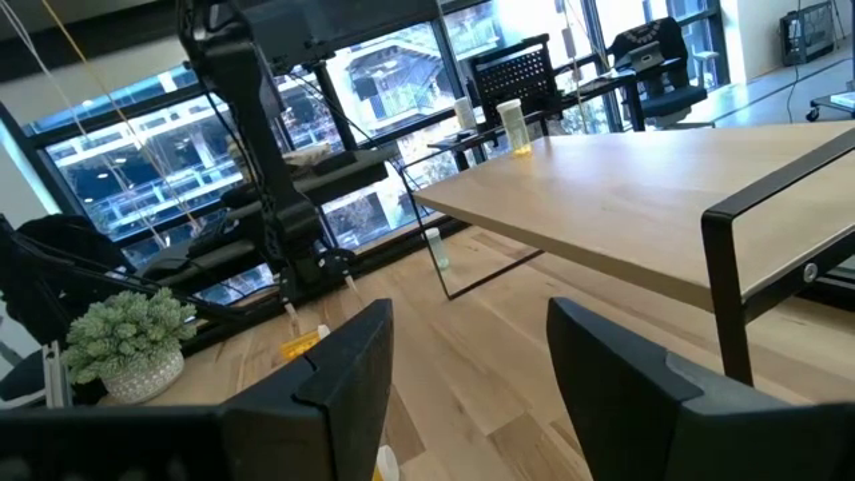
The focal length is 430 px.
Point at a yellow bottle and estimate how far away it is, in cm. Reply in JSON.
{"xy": [509, 126], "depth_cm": 49.4}
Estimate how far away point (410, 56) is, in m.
3.540
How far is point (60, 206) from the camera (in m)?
3.139
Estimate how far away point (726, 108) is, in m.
3.787
